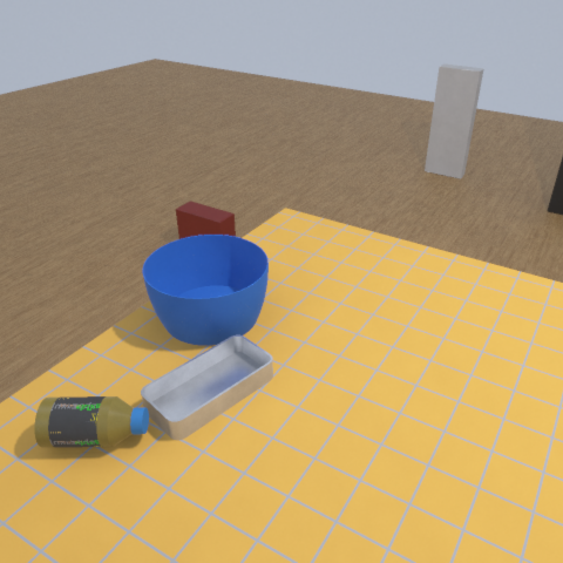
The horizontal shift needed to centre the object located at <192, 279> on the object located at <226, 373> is 16.9cm.
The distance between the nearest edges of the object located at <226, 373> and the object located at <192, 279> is 1.6cm.
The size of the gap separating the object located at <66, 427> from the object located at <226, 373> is 0.7cm.
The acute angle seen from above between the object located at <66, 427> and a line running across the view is 1°.
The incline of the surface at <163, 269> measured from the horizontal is 82°.
